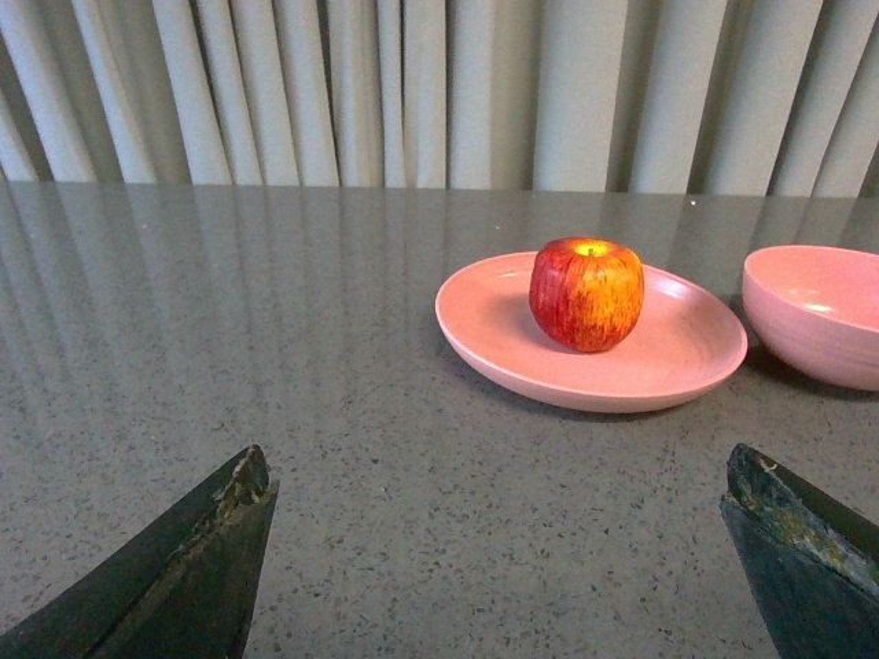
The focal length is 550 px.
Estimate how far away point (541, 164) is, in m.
0.725
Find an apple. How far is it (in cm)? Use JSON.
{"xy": [587, 291], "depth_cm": 31.6}
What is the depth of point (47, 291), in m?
0.427
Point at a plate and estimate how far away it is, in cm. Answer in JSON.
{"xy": [495, 345], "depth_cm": 35.5}
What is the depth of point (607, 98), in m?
0.667
